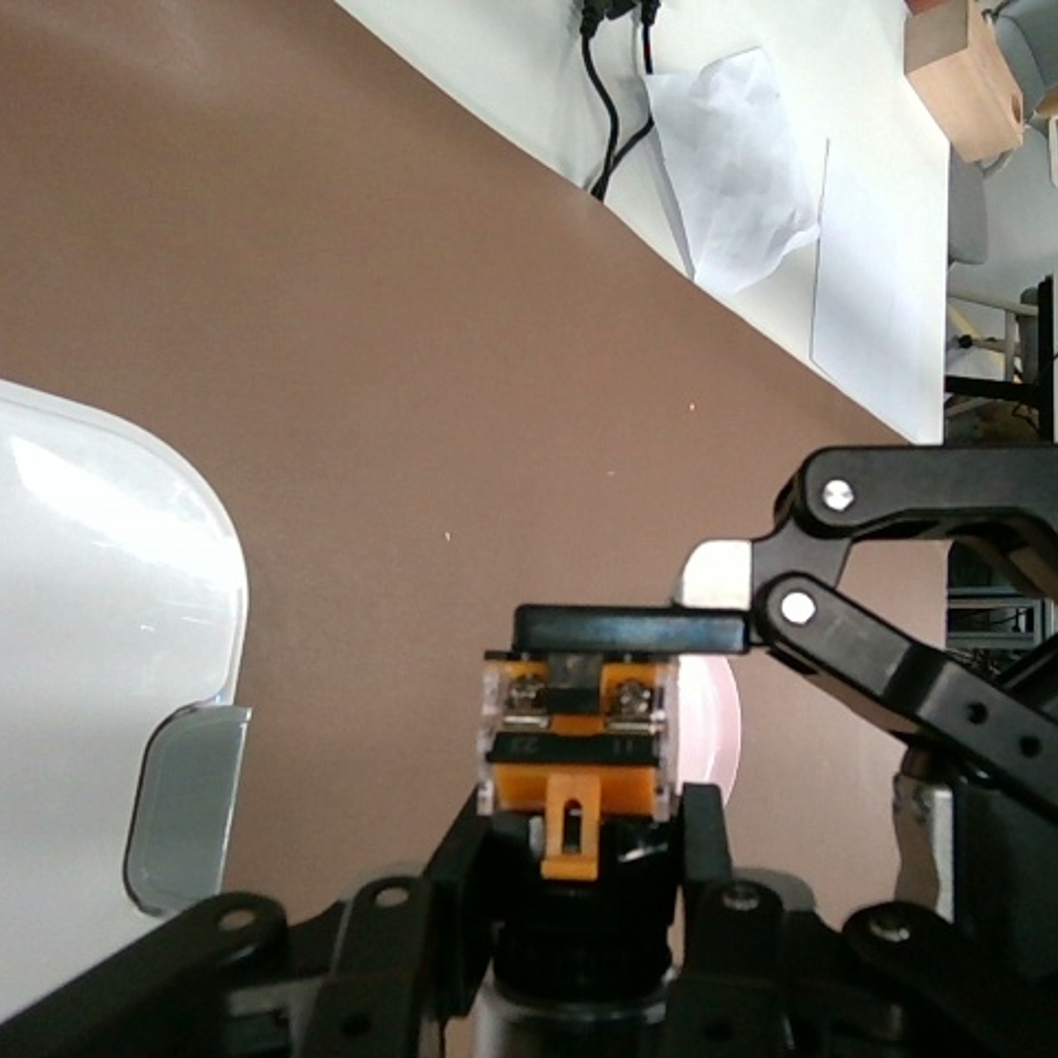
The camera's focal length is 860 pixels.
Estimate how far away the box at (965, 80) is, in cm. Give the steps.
Real size ≈ 13.8 cm
Edges: (922, 100), (1006, 62)
Size in pixels = sqrt((1006 - 922)^2 + (100 - 62)^2) = 92 px
Distance from the camera = focal length * real size / size in pixels = 860 * 13.8 / 92 = 129.0 cm
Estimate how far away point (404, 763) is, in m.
0.51
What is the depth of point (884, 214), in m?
1.12
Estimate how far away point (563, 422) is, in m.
0.62
